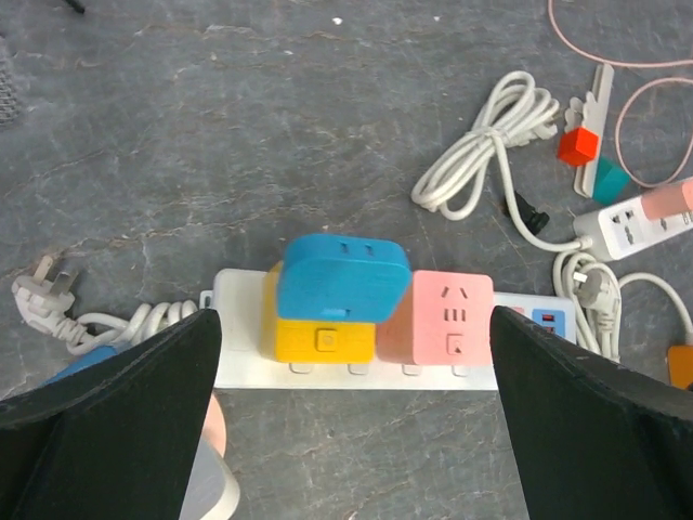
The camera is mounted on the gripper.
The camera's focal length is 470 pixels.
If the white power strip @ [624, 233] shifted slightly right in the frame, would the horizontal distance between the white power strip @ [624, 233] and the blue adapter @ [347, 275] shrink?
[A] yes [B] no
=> B
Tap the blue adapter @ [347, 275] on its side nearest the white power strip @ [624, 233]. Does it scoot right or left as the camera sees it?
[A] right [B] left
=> B
